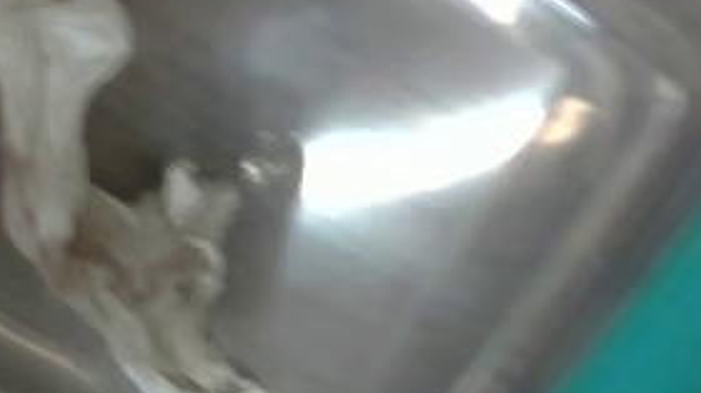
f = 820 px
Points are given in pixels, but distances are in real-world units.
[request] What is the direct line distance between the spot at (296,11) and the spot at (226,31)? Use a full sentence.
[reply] The actual distance between the spot at (296,11) and the spot at (226,31) is close to 1.9 cm.
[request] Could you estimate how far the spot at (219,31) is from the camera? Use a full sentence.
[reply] Relative to the camera, the spot at (219,31) sits at a depth of 21.7 cm.
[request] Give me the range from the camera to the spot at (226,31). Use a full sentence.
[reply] The depth of the spot at (226,31) is 21.7 cm.
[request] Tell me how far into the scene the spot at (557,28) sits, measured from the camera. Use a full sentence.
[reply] The spot at (557,28) is at a depth of 23.3 cm.
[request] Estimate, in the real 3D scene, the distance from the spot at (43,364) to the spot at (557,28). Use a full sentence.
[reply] The vector from the spot at (43,364) to the spot at (557,28) has a length of 17.0 cm.
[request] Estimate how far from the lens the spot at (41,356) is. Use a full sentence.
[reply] The estimated depth of the spot at (41,356) from the camera is 22.3 cm.
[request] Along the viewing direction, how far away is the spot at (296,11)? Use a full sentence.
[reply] The spot at (296,11) has a depth from the camera of 22.0 cm.
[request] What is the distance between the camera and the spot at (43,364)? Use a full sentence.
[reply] From where the picture was taken, the spot at (43,364) is about 22.4 cm away.
